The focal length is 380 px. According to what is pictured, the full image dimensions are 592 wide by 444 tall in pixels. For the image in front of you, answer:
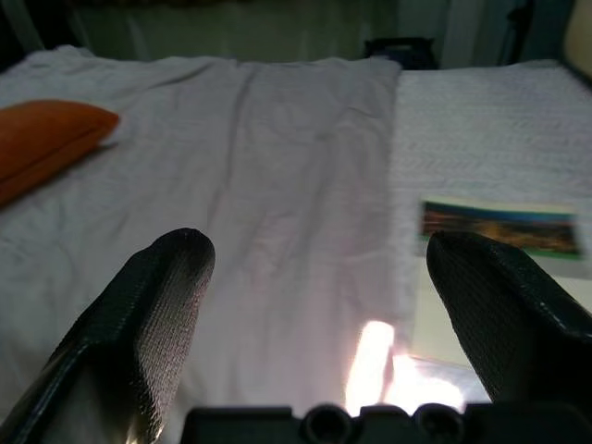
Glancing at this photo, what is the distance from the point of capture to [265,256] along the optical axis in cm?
48.5

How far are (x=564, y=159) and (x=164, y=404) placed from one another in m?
0.787

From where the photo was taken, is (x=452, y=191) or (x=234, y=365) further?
(x=452, y=191)

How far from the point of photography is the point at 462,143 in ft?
2.414

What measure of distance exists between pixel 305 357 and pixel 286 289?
0.086 m

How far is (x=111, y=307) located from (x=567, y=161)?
2.585ft

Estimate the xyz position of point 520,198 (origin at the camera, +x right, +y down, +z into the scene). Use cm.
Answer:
(35.2, -3.7, 58.4)

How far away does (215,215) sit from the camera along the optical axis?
1.862 ft

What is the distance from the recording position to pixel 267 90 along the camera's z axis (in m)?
0.986

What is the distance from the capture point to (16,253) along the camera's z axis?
53.2 centimetres

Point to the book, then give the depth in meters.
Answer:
[499,229], 0.529 meters

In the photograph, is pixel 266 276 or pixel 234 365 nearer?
pixel 234 365

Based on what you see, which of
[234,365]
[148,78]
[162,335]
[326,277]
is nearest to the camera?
[162,335]

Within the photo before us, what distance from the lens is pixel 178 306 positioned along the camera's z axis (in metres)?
0.078

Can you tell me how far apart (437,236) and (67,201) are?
2.251 feet

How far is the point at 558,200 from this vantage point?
57.1 cm

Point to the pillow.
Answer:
(46,140)

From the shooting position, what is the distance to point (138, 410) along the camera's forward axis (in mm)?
65

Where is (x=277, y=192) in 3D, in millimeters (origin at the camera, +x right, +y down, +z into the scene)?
(-27, -46, 607)
